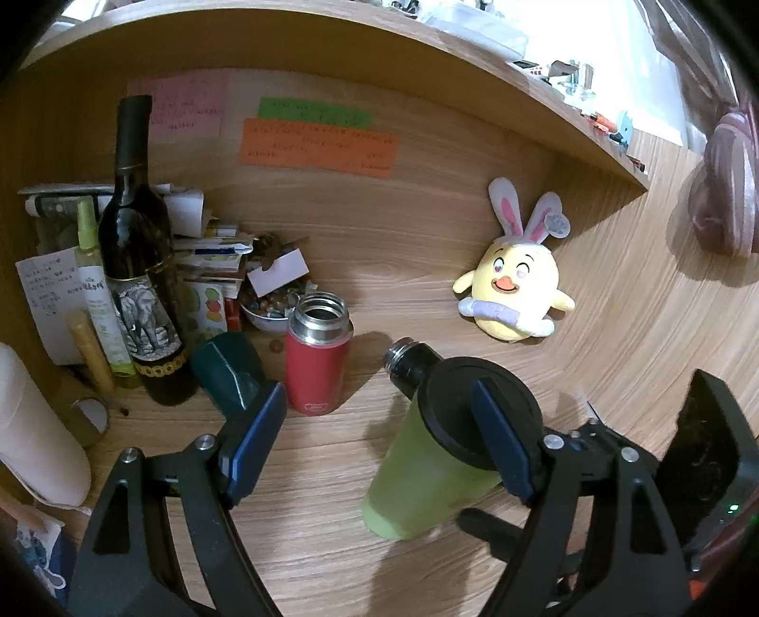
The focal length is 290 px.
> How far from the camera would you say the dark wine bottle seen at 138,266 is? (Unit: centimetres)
About 16.5 centimetres.
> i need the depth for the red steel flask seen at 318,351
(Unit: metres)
Depth: 0.241 metres.
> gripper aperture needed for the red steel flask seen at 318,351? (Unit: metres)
Close to 0.057 metres.
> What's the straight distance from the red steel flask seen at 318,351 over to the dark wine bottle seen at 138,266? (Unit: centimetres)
My estimate is 16.9 centimetres.
